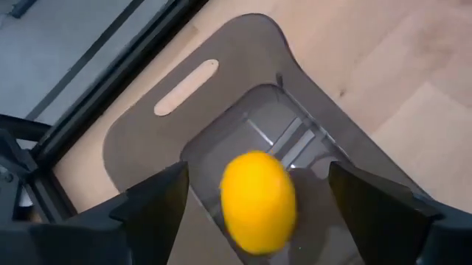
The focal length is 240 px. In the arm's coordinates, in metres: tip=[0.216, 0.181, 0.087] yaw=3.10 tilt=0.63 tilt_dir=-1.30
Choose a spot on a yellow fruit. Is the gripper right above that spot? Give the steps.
Yellow fruit: at (258, 191)
Where the gripper would land: (268, 181)
Gap right in the image ≈ -0.006 m
Gap up in the image ≈ -0.005 m
Image right, in the arm's axes = (cos(yaw), sin(yaw)) = (cos(3.10), sin(3.10)) = (-0.999, 0.042)
Image up, in the arm's axes = (-sin(yaw), cos(yaw)) = (-0.042, -0.999)
Move = gap right × image right + gap up × image up = -0.006 × (-0.999, 0.042) + (-0.005) × (-0.042, -0.999) = (0.006, 0.005) m
Goal = tip + move = (0.216, 0.181) + (0.006, 0.005) = (0.222, 0.186) m
Distance to move = √(0.006² + 0.005²) = 0.008 m
Lined up (within 0.02 m)? 0.008 < 0.02, so yes
